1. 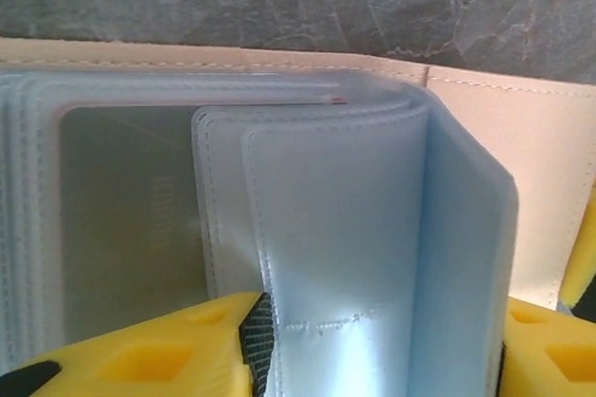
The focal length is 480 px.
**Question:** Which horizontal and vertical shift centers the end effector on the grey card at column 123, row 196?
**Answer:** left 42 millimeters, then up 27 millimeters

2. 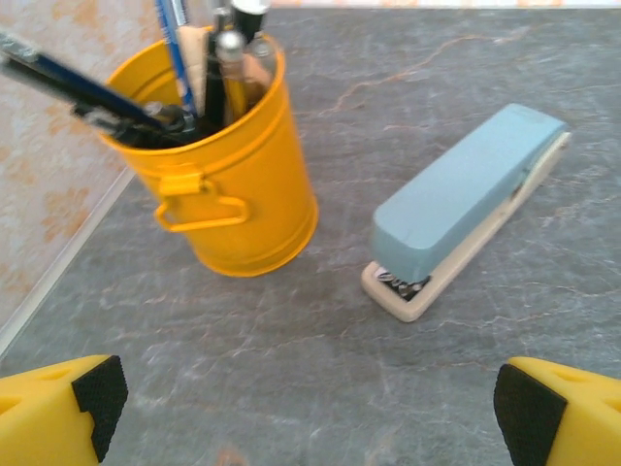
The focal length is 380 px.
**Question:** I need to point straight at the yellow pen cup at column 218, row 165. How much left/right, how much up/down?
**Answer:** left 40 millimeters, then up 27 millimeters

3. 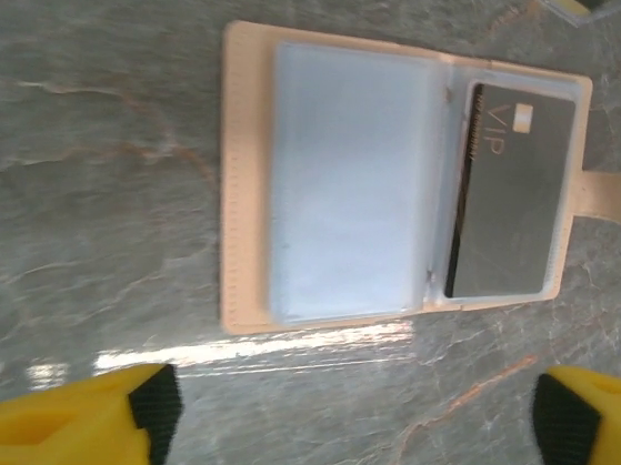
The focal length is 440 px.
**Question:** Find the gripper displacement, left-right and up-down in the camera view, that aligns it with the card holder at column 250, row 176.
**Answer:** left 36 millimeters, then up 22 millimeters

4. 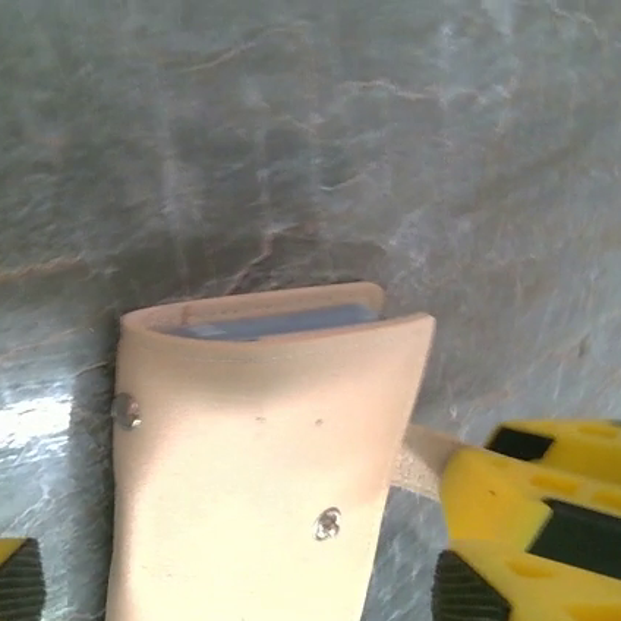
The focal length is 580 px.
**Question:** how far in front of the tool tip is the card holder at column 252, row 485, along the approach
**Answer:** 26 millimeters

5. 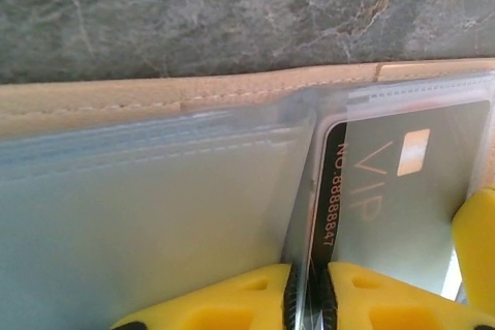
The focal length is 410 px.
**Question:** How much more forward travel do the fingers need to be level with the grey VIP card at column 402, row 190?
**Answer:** 13 millimeters

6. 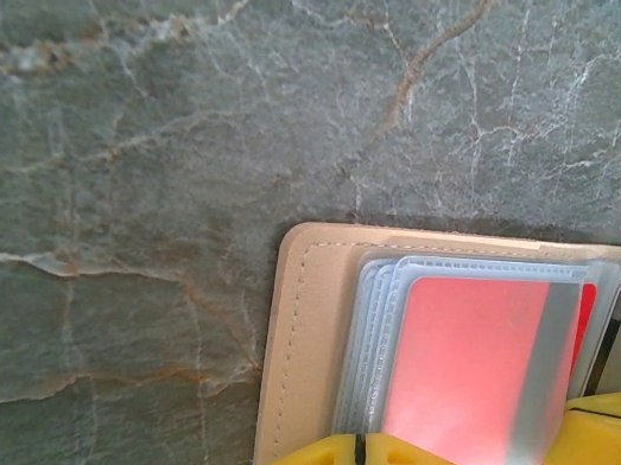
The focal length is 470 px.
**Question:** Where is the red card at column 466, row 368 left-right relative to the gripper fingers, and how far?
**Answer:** right 22 millimeters

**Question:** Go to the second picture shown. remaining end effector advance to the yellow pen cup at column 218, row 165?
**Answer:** 92 millimeters

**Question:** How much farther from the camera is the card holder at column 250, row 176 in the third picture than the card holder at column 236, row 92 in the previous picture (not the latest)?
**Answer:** 80 millimeters

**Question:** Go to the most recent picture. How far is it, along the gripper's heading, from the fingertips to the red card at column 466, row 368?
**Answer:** 13 millimeters

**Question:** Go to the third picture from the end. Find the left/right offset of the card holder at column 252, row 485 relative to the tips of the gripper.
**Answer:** right 3 millimeters

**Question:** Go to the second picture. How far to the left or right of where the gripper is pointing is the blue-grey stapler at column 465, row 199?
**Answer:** right 73 millimeters

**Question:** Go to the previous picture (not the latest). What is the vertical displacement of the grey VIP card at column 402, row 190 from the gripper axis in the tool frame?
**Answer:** up 16 millimeters

